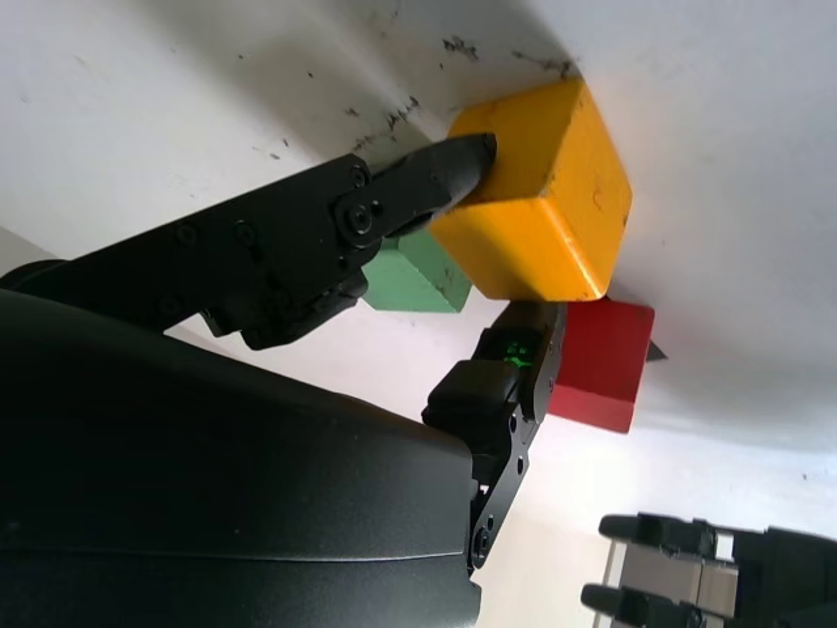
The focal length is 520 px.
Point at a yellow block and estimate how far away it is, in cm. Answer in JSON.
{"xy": [536, 234], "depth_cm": 14.5}
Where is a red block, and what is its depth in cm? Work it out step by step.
Pixel: (608, 332)
Endpoints: (588, 424), (613, 301)
Span in pixels = sqrt((613 - 588)^2 + (424 - 301)^2) = 126 px
True span ≈ 5.9 cm
Distance = focal length * true span / span in pixels = 520 * 5.9 / 126 = 24.3 cm
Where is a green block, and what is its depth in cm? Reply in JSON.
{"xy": [413, 275], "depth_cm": 19.9}
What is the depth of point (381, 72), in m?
0.177
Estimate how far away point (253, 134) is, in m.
0.236
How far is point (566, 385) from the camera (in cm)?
23.0
